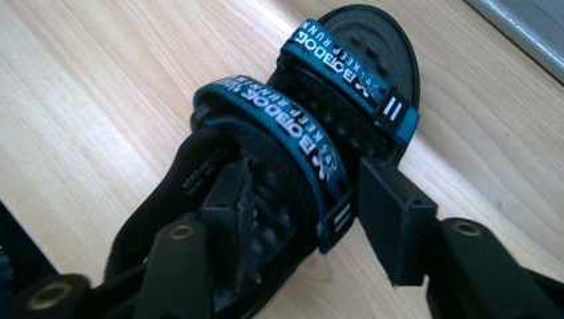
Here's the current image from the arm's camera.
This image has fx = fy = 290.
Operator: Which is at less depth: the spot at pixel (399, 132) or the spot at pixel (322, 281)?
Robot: The spot at pixel (399, 132)
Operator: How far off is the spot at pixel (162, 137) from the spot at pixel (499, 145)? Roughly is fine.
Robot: 206mm
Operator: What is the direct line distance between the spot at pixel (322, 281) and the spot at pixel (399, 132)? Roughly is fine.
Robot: 96mm
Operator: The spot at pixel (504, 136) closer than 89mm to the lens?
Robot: Nope
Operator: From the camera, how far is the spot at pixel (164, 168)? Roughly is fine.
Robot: 178mm
